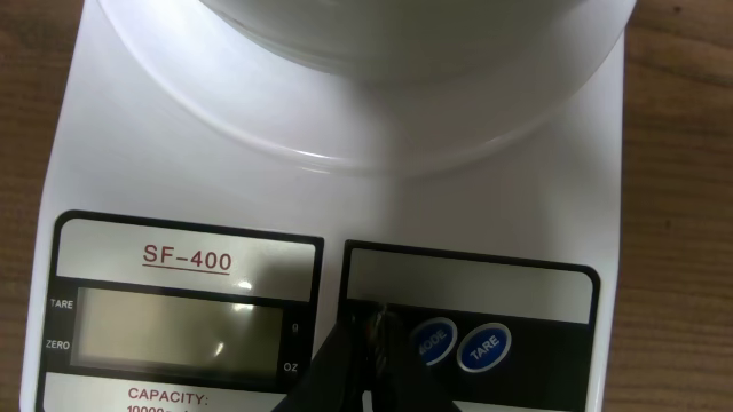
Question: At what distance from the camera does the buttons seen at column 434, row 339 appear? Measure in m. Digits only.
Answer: 0.097

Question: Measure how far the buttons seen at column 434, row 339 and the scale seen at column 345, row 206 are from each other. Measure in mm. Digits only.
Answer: 42

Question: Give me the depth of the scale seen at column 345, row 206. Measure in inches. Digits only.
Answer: 3.8

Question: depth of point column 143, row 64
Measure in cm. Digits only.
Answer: 8.6

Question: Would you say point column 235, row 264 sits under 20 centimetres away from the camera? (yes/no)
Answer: yes

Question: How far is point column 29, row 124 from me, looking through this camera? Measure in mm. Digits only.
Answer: 117

